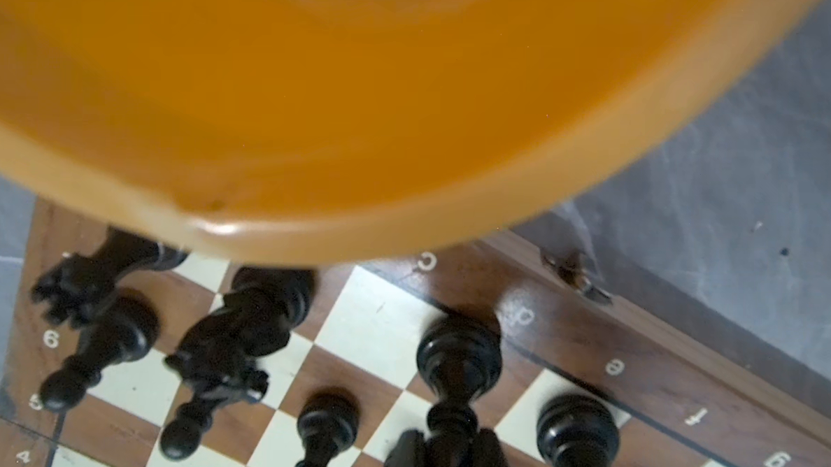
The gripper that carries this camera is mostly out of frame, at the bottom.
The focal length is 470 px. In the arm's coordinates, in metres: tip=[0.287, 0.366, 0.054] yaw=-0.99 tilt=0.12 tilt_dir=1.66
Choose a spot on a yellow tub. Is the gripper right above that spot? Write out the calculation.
Yellow tub: at (373, 228)
Spot straight below the gripper: (442, 455)
Gap right in the image: about -0.003 m
Gap up in the image: about 0.064 m
Image right, in the arm's axes = (cos(yaw), sin(yaw)) = (cos(-0.99), sin(-0.99)) = (0.549, -0.836)
Image up, in the arm's axes = (-sin(yaw), cos(yaw)) = (0.836, 0.549)
Move = gap right * image right + gap up * image up = -0.003 * (0.549, -0.836) + 0.064 * (0.836, 0.549) = (0.052, 0.038) m
New position = tip + move = (0.287, 0.366) + (0.052, 0.038) = (0.339, 0.404) m
Distance to move = sqrt(0.052^2 + 0.038^2) = 0.064 m
Lined up (within 0.02 m)? 0.064 >= 0.02, so no
